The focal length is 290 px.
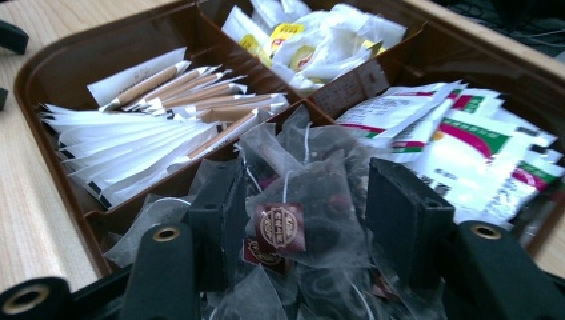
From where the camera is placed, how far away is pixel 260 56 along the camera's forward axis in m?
0.210

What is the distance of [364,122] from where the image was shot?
0.183m

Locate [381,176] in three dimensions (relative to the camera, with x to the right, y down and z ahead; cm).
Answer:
(3.0, 0.5, 8.7)

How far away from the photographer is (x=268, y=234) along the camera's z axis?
0.371 ft

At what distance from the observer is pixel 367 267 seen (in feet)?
0.379

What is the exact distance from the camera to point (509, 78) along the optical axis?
0.618 ft

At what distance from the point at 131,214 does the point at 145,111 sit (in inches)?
2.93

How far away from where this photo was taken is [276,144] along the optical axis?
14.5 cm

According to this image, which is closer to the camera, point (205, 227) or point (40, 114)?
point (205, 227)

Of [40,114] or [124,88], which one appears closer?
[40,114]

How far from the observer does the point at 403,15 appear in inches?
8.82

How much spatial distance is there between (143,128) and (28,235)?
0.330 feet

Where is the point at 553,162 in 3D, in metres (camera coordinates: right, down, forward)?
(0.157, 0.001, 0.166)

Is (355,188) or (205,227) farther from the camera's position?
(355,188)

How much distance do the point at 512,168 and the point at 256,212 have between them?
13.3 centimetres

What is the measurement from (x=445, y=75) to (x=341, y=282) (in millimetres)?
186

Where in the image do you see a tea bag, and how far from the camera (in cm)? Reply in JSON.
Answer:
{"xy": [293, 220], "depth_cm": 11.3}

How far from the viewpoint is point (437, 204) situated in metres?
0.069
